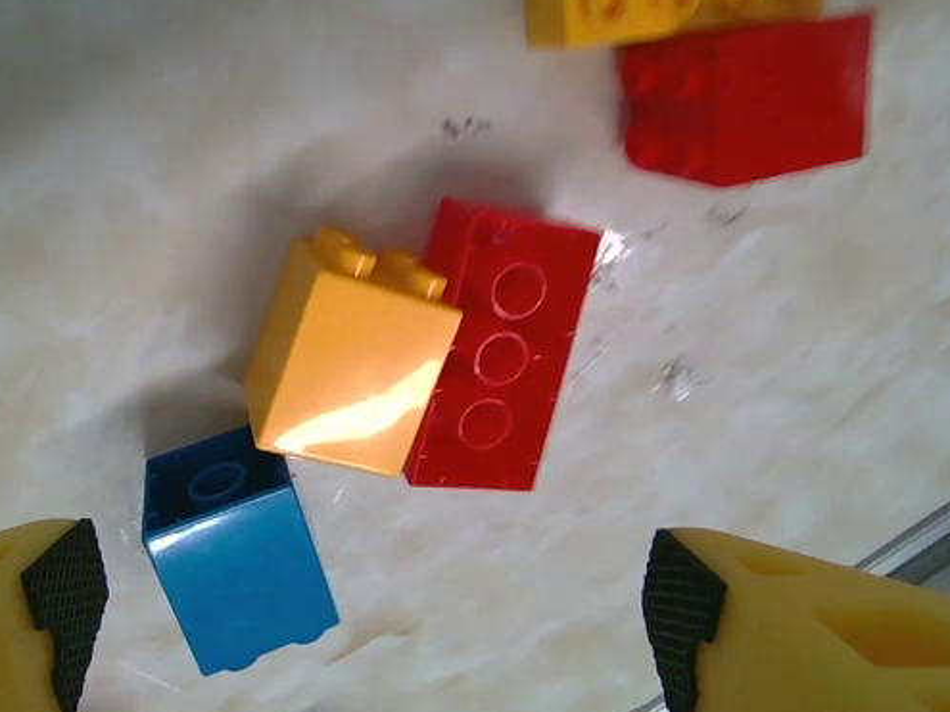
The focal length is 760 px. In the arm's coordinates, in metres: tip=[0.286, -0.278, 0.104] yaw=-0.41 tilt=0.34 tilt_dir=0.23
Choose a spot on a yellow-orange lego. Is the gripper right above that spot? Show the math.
Yellow-orange lego: at (357, 332)
Where the gripper would land: (293, 391)
Offset right in the image ≈ 0.013 m
Offset up in the image ≈ 0.011 m
Image right, in the arm's axes = (cos(yaw), sin(yaw)) = (cos(-0.41), sin(-0.41)) = (0.917, -0.399)
Image up, in the arm's axes = (-sin(yaw), cos(yaw)) = (0.399, 0.917)
Move = offset right × image right + offset up × image up = 0.013 × (0.917, -0.399) + 0.011 × (0.399, 0.917) = (0.016, 0.005) m
New position = tip + move = (0.286, -0.278) + (0.016, 0.005) = (0.302, -0.273) m
Distance to move = √(0.016² + 0.005²) = 0.017 m
Lined up (within 0.02 m)? 0.017 < 0.02, so yes
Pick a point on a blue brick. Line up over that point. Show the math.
Blue brick: at (225, 530)
Where the gripper would land: (293, 391)
Offset right in the image ≈ -0.015 m
Offset up in the image ≈ -0.029 m
Image right, in the arm's axes = (cos(yaw), sin(yaw)) = (cos(-0.41), sin(-0.41)) = (0.917, -0.399)
Image up, in the arm's axes = (-sin(yaw), cos(yaw)) = (0.399, 0.917)
Move = offset right × image right + offset up × image up = -0.015 × (0.917, -0.399) + (-0.029) × (0.399, 0.917) = (-0.025, -0.021) m
New position = tip + move = (0.286, -0.278) + (-0.025, -0.021) = (0.261, -0.299) m
Distance to move = √((-0.025)² + (-0.021)²) = 0.033 m
Already lined up (within 0.02 m)? 0.033 ≥ 0.02, so no
